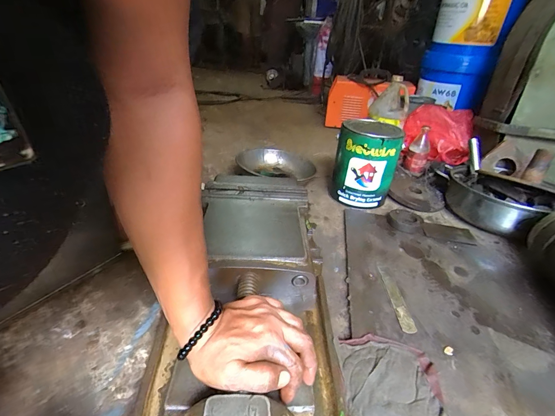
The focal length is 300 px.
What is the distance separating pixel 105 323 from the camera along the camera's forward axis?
46.1 centimetres

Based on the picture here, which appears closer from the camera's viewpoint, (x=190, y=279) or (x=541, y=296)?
(x=190, y=279)

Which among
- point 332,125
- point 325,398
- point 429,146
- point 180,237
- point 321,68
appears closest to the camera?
point 180,237

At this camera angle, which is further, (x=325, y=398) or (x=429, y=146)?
(x=429, y=146)

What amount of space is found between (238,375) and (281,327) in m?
0.07

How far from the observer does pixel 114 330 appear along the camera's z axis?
0.45 m

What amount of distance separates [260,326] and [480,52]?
5.588ft

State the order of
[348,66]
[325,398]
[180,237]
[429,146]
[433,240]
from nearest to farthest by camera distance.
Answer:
[180,237] → [325,398] → [433,240] → [429,146] → [348,66]

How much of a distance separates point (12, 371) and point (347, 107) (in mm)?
1644

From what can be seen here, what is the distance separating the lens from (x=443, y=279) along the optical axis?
1.943ft

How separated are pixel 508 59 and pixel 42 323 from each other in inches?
64.52

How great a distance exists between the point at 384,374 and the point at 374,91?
1.56 metres

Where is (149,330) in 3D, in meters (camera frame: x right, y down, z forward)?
(-0.195, 0.187, 0.455)

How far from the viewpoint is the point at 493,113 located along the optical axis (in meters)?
1.08

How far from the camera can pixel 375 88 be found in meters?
1.68

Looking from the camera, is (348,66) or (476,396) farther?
(348,66)

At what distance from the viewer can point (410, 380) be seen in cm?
39.4

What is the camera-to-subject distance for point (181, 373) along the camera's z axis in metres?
0.32

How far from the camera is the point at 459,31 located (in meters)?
1.38

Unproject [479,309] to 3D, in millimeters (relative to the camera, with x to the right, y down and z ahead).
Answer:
(351, 177, 518)

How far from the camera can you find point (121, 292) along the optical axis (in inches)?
20.59

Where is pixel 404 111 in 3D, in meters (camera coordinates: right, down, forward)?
(0.530, -0.402, 1.249)
